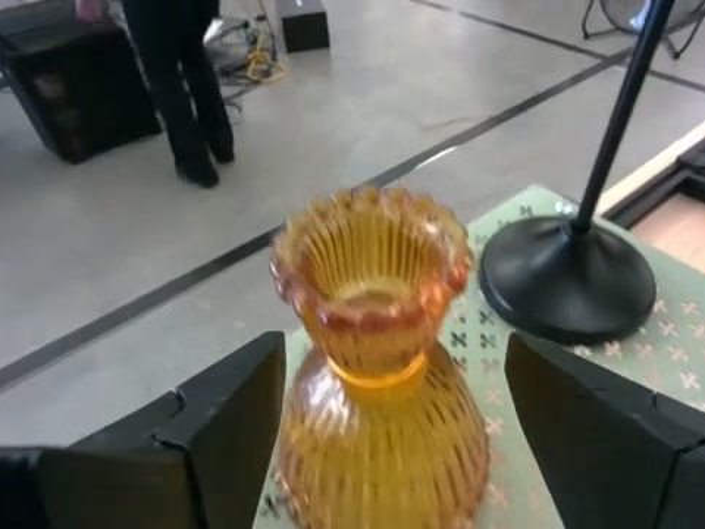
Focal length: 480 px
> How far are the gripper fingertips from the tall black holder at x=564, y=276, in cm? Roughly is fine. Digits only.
10
